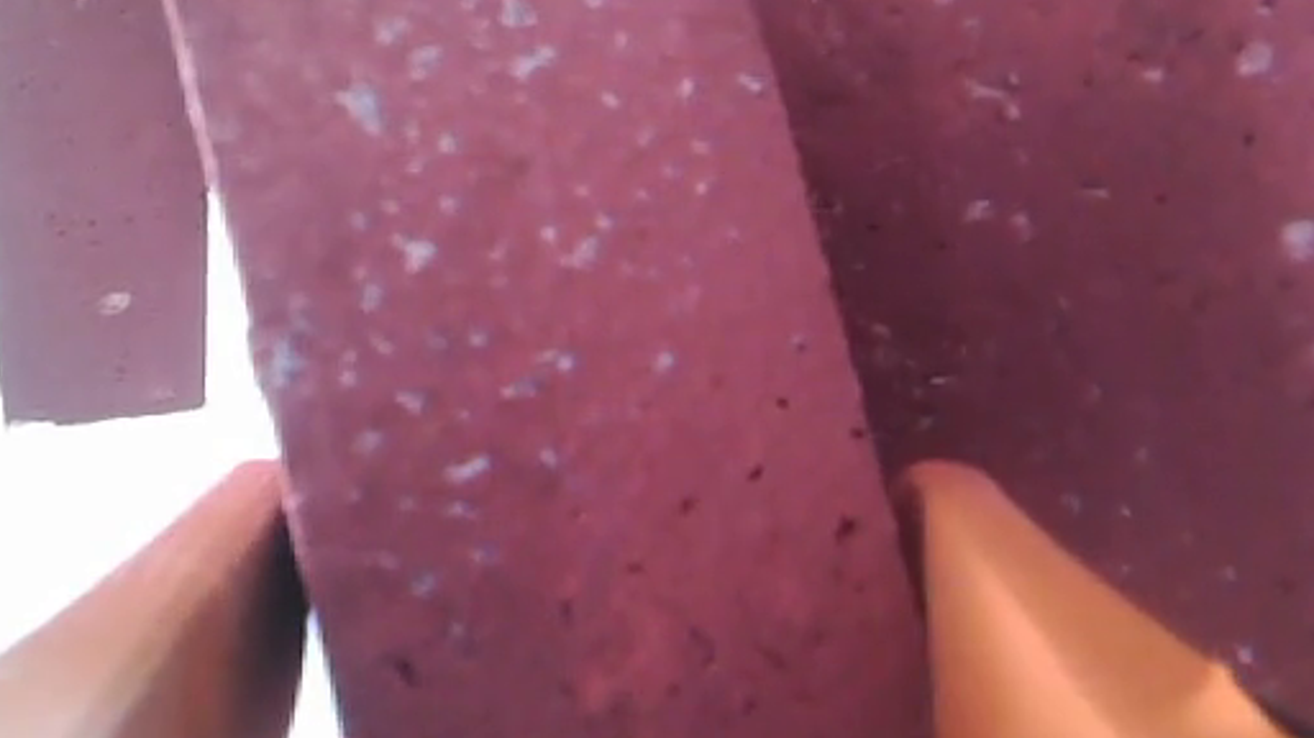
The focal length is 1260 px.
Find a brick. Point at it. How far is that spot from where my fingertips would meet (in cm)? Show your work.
Where the fingertips would meet: at (612, 556), depth ~ 12.0 cm
Brick: at (598, 536), depth ~ 10.3 cm
Forward = object depth - fingertip depth = 10.3 - 12.0 = -1.7 cm
Right of the fingertips ~ -0.1 cm
Down from the fingertips ~ -0.6 cm
Total distance = sqrt(forward**2 + right**2 + down**2) = sqrt((-1.7)**2 + (-0.1)**2 + (-0.6)**2) = 1.8 cm
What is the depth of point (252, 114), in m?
0.100
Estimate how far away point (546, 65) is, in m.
0.106
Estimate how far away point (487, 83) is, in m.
0.105
